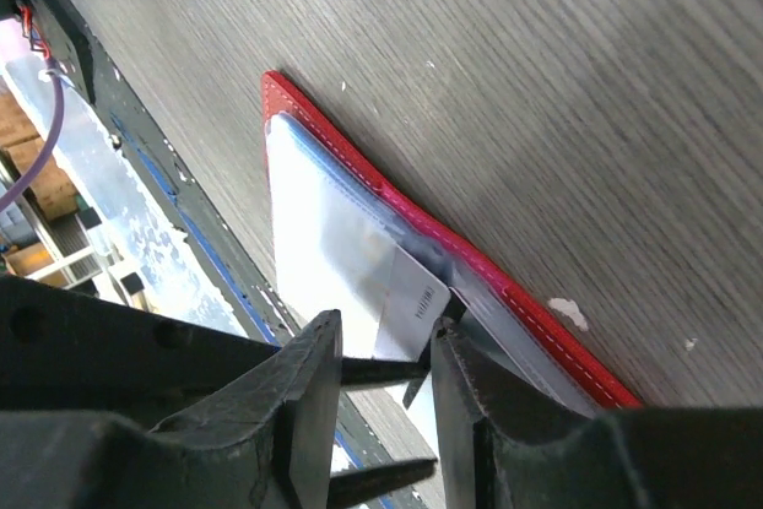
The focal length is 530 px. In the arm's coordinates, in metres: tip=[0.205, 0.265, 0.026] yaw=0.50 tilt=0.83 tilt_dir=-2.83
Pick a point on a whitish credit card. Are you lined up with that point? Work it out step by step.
Whitish credit card: at (412, 307)
Where the gripper would land if it went straight down: (413, 305)
Offset right in the picture: about 0.000 m
Offset up in the picture: about -0.001 m
Picture right, in the arm's axes = (cos(yaw), sin(yaw)) = (cos(0.50), sin(0.50)) = (0.878, 0.479)
Picture up, in the arm's axes = (-sin(yaw), cos(yaw)) = (-0.479, 0.878)
Move = offset right * picture right + offset up * picture up = 0.000 * (0.878, 0.479) + (-0.001) * (-0.479, 0.878) = (0.000, -0.001) m
New position = tip + move = (0.205, 0.265) + (0.000, -0.001) = (0.205, 0.264) m
Distance to move = sqrt(0.000^2 + (-0.001)^2) = 0.001 m
Lined up (within 0.02 m)? 0.001 < 0.02, so yes
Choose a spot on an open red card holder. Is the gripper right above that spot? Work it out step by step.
Open red card holder: at (496, 285)
Where the gripper would land if it went straight down: (413, 305)
Offset right in the picture: about 0.023 m
Offset up in the picture: about 0.021 m
Picture right, in the arm's axes = (cos(yaw), sin(yaw)) = (cos(0.50), sin(0.50)) = (0.878, 0.479)
Picture up, in the arm's axes = (-sin(yaw), cos(yaw)) = (-0.479, 0.878)
Move = offset right * picture right + offset up * picture up = 0.023 * (0.878, 0.479) + 0.021 * (-0.479, 0.878) = (0.010, 0.029) m
New position = tip + move = (0.205, 0.265) + (0.010, 0.029) = (0.215, 0.294) m
Distance to move = sqrt(0.010^2 + 0.029^2) = 0.031 m
Lined up (within 0.02 m)? 0.031 >= 0.02, so no
